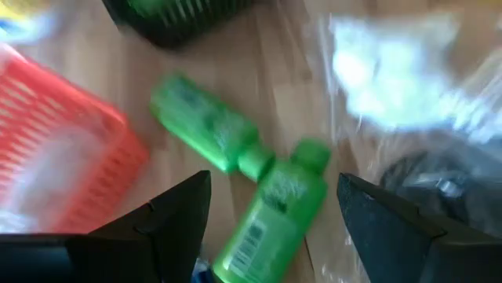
end effector tip to the green bottle at (253, 260) distance = 0.055 metres
